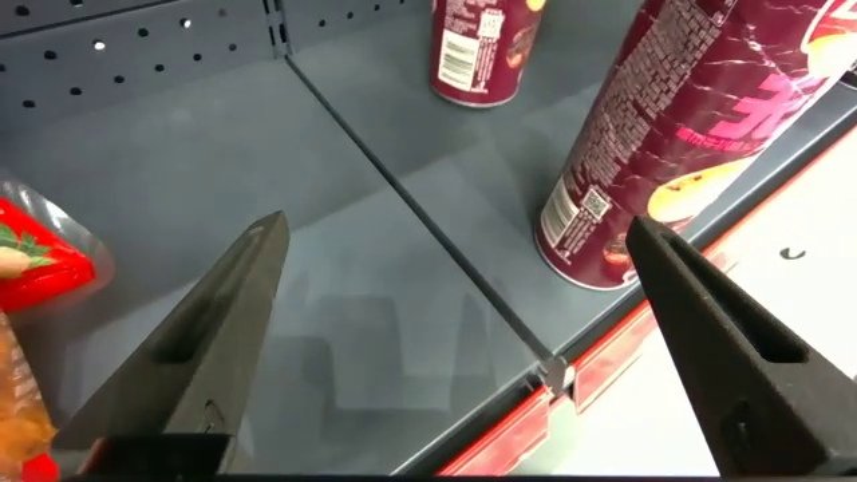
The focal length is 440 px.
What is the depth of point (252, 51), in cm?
33.8
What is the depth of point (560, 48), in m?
0.389
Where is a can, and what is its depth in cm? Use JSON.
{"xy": [727, 64], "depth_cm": 13.3}
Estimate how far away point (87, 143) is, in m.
0.287
